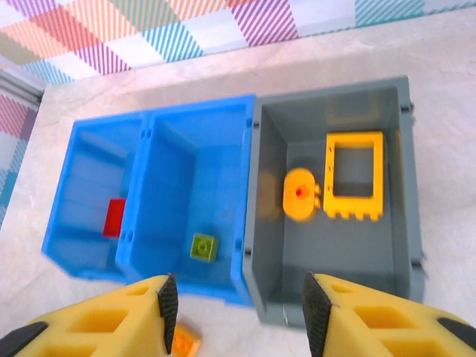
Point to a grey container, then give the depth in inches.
column 268, row 149, 13.3 in
